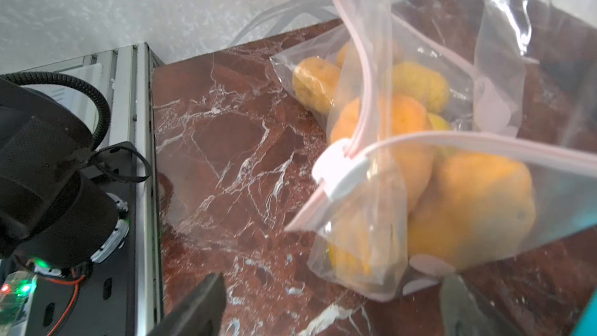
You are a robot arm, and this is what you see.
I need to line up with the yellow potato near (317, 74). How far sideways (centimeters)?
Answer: left 1.9 cm
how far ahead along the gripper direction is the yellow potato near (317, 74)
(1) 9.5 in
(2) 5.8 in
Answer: (1)
